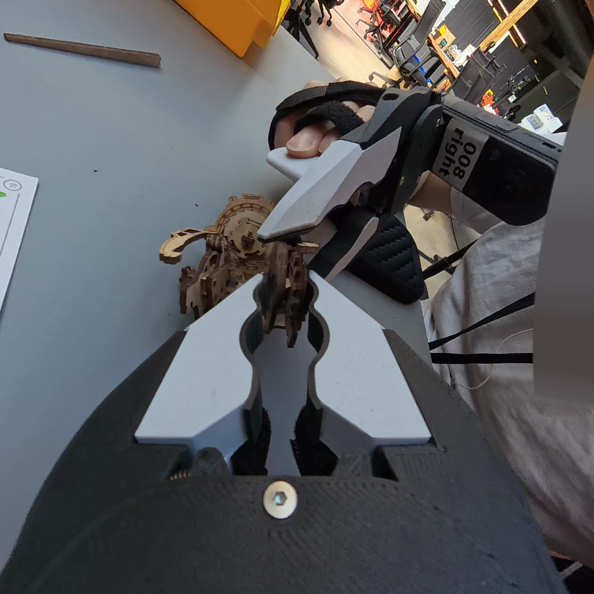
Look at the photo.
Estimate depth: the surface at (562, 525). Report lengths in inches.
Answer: 10.3
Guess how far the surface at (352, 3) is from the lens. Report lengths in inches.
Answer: 184.1
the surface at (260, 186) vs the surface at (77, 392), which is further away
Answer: surface at (260, 186)
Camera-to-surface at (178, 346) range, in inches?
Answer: 3.5
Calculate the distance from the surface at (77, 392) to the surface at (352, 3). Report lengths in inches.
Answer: 261.4
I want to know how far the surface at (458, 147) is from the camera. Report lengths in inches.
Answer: 7.8
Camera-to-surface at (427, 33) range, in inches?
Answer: 141.3
